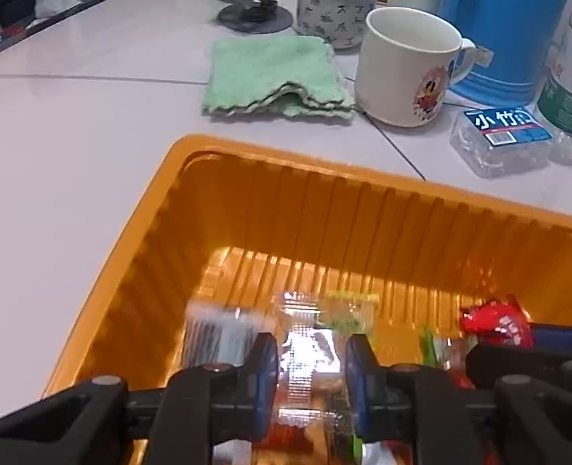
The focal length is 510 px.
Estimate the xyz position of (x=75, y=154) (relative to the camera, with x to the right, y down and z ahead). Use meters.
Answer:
(-0.169, -0.061, 0.380)

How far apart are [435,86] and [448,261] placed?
0.17m

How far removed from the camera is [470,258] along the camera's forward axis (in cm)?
30.0

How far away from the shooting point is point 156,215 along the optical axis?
25.7 centimetres

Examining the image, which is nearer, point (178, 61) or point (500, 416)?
point (500, 416)

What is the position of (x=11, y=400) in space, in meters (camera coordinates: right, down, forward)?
(-0.155, 0.094, 0.244)

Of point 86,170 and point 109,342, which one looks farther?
point 86,170

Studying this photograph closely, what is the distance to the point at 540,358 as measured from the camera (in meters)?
0.15

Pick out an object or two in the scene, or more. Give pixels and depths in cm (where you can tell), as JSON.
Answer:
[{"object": "clear-wrapped biscuit", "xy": [305, 368]}, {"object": "green cloth", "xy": [273, 76], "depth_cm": 42.6}, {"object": "orange tray", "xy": [472, 215], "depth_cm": 28.5}, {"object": "red candy", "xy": [494, 322]}, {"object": "small clear box", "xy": [506, 138]}]

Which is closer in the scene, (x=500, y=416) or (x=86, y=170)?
(x=500, y=416)

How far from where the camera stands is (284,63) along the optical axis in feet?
1.46

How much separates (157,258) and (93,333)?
0.06 m

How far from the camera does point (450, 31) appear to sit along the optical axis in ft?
1.32

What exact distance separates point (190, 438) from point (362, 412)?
4.0 cm

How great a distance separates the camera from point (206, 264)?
316 millimetres

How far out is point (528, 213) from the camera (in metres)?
0.28

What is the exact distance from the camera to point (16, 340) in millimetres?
269

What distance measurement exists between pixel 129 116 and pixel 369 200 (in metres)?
0.24
